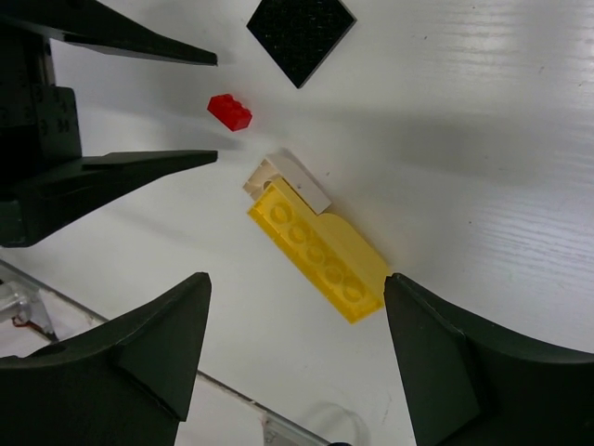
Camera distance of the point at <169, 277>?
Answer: 360 millimetres
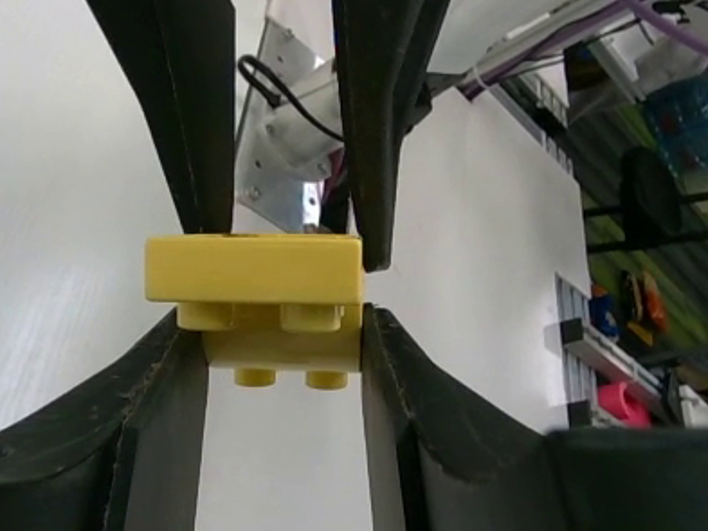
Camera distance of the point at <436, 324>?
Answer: 676 millimetres
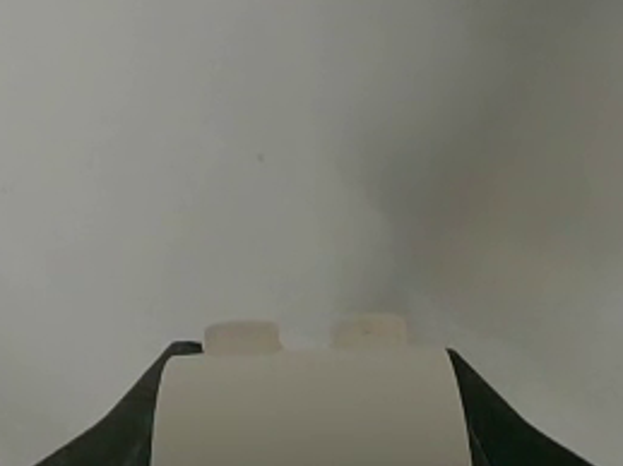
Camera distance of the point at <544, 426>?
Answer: 225 millimetres
